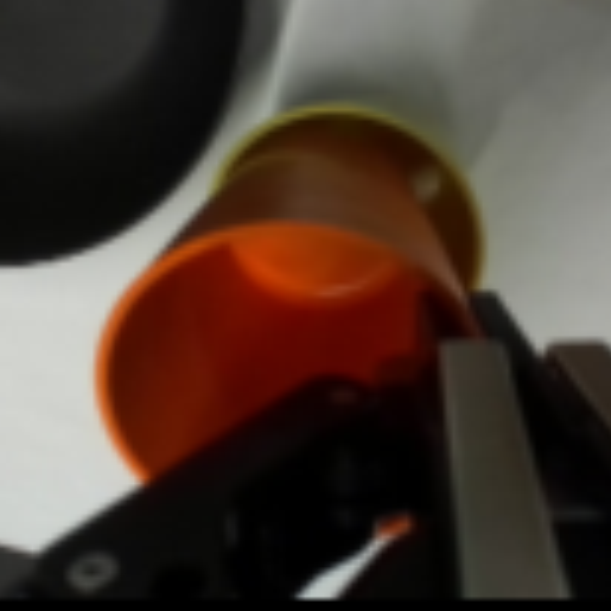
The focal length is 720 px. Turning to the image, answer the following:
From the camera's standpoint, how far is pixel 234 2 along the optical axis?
0.198m

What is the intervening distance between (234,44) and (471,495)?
6.08 inches

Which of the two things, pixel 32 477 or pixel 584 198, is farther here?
pixel 32 477

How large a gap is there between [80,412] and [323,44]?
0.192 meters

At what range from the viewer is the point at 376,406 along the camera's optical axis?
0.111 m

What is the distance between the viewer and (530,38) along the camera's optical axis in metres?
0.240

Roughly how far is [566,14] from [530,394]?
0.583 feet

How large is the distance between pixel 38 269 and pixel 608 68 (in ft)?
0.765

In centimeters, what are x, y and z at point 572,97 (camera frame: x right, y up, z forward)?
(9.5, 7.4, 24.7)

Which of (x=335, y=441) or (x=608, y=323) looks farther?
(x=608, y=323)

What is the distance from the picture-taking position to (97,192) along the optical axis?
24.1cm

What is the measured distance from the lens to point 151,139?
9.57 inches

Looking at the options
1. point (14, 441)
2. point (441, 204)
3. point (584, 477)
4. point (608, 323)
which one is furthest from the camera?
point (14, 441)

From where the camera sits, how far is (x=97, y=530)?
88mm

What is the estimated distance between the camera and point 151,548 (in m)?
0.086

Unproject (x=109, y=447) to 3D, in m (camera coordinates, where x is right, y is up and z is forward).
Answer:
(-0.088, -0.063, 0.334)

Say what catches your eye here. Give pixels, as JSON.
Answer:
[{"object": "yellow cup", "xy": [370, 157]}, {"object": "orange cup", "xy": [263, 329]}]

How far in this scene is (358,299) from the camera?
217 millimetres
